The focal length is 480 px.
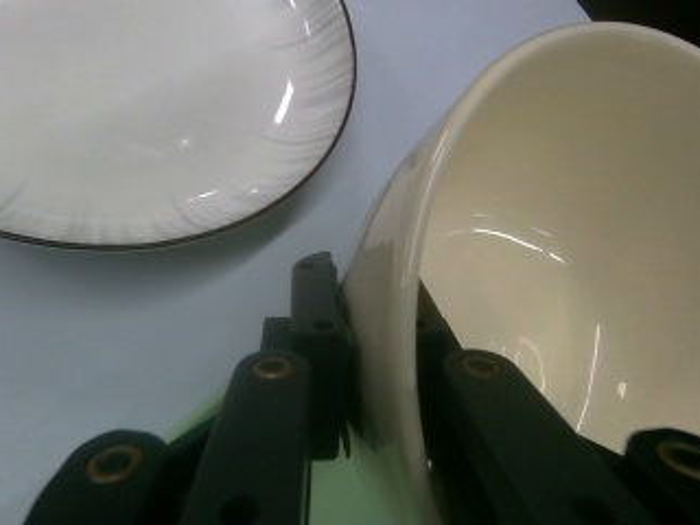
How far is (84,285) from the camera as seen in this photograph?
0.14 m

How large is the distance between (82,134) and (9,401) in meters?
0.09

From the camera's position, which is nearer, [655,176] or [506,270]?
[655,176]

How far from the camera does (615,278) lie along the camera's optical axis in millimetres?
129

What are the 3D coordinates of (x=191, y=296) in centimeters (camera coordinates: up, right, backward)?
(-1.1, -5.3, -15.4)

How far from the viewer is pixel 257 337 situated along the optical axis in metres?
0.16

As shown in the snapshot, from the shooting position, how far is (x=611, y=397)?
12.9 centimetres

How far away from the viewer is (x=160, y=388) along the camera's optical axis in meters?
0.14

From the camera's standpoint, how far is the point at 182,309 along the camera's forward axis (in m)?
0.15

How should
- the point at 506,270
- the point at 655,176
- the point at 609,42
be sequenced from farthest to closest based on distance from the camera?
the point at 506,270 → the point at 655,176 → the point at 609,42

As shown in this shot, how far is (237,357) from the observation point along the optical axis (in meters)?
0.15

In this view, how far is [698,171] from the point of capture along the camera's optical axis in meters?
0.11

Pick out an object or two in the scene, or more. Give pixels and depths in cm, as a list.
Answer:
- plate (90,108): 15.4 cm

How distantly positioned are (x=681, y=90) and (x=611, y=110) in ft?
0.04

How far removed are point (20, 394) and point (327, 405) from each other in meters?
0.10

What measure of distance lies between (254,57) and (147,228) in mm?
88

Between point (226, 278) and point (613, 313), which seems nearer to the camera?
point (613, 313)

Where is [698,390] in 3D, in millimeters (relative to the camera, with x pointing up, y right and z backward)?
(-30, 80, -117)
